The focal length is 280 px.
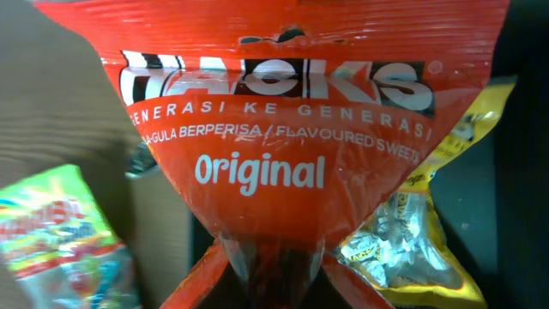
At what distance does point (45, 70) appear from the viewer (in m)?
0.339

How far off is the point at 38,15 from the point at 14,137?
0.519 feet

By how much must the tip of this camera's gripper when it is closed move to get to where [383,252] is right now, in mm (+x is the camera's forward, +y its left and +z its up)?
(81, -71, -28)

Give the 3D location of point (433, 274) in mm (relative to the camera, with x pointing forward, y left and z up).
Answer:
(170, -100, -75)

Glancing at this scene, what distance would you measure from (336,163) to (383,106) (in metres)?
0.021

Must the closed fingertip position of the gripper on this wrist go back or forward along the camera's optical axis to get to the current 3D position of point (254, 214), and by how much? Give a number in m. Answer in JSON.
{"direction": "back", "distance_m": 0.031}

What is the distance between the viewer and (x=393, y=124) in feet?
0.236

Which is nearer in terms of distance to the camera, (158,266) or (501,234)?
(501,234)

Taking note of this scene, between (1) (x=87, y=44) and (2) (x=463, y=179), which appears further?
(1) (x=87, y=44)

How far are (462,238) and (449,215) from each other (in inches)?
0.69

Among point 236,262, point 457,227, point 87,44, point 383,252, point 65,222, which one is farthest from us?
point 87,44

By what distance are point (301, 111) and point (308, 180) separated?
0.019 m

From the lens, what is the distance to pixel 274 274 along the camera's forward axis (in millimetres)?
60

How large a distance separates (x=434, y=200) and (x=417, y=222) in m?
0.048

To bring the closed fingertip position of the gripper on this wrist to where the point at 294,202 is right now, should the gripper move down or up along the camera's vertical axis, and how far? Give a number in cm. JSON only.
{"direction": "up", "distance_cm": 2.4}

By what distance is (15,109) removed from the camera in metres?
0.348

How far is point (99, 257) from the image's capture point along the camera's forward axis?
0.261 m

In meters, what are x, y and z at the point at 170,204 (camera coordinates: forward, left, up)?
(0.271, 0.099, -0.050)

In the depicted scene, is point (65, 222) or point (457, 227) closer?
point (457, 227)

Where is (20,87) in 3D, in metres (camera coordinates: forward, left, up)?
(0.350, 0.319, 0.083)

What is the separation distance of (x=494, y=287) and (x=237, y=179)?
8.50 inches

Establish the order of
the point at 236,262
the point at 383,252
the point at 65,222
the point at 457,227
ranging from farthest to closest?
the point at 65,222 > the point at 457,227 > the point at 383,252 > the point at 236,262

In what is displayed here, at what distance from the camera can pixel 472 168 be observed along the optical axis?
19.8cm

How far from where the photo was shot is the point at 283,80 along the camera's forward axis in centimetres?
7.8

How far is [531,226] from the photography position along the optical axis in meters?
0.154

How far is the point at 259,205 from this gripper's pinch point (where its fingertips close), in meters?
0.038

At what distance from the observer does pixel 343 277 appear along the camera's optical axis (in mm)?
64
